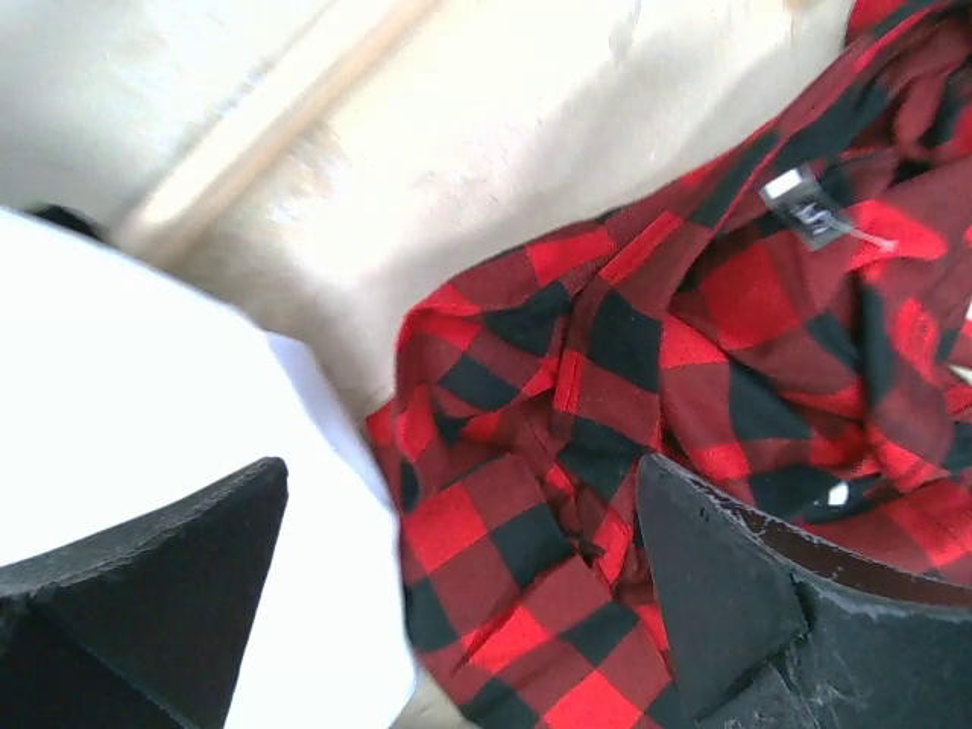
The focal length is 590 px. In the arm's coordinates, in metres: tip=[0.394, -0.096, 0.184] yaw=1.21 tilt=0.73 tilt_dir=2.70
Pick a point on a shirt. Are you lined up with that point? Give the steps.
Shirt: pixel (690, 330)
Spot straight below the gripper: (452, 400)
Error right in the picture ≈ 0.104 m
Error up in the picture ≈ 0.032 m
Picture right, in the arm's axes = (cos(yaw), sin(yaw)) = (cos(1.21), sin(1.21)) = (0.353, 0.936)
Picture up, in the arm's axes = (-sin(yaw), cos(yaw)) = (-0.936, 0.353)
Move = error right × picture right + error up × picture up = 0.104 × (0.353, 0.936) + 0.032 × (-0.936, 0.353) = (0.007, 0.109) m
Goal = tip + move = (0.394, -0.096) + (0.007, 0.109) = (0.401, 0.013) m
Length of the move = √(0.007² + 0.109²) = 0.109 m
Lined up (within 0.02 m)? 0.109 ≥ 0.02, so no
